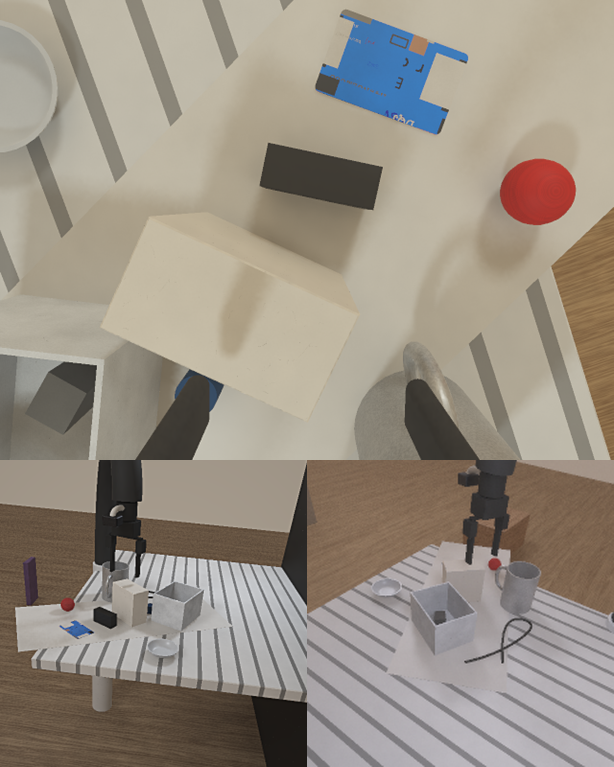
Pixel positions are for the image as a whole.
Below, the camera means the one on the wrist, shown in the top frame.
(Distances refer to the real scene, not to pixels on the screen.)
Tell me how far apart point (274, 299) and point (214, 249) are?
0.03m

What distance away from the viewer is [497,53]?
0.26 meters

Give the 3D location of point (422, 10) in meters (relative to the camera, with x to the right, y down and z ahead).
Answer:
(0.073, -0.139, 0.260)

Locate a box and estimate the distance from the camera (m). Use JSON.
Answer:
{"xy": [234, 309], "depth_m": 0.171}

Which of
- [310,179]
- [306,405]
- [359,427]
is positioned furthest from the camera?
[359,427]

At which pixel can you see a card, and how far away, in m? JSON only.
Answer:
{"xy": [391, 72], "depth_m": 0.262}

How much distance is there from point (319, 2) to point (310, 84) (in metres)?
0.05

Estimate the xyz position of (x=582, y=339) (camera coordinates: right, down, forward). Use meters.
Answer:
(0.651, 0.257, 0.970)

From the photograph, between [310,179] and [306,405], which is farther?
[310,179]

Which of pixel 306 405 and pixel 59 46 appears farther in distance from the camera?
pixel 59 46

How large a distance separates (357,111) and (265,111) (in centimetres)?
5.9

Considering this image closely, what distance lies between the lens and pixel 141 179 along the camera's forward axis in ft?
0.88

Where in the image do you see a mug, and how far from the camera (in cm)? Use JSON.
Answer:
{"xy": [388, 413], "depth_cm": 23.5}

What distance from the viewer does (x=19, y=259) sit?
10.70 inches

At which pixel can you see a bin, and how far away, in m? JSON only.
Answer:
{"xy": [76, 342], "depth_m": 0.204}

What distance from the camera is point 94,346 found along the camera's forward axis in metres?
0.20

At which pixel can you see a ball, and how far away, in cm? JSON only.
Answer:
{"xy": [537, 192], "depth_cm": 23.0}

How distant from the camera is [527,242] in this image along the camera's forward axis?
0.27 meters

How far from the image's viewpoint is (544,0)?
0.26 metres

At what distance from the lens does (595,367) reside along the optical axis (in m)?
0.97

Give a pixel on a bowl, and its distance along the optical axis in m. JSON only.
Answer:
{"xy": [24, 87], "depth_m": 0.261}

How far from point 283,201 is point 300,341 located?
11.7cm

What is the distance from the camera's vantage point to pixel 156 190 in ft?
0.88
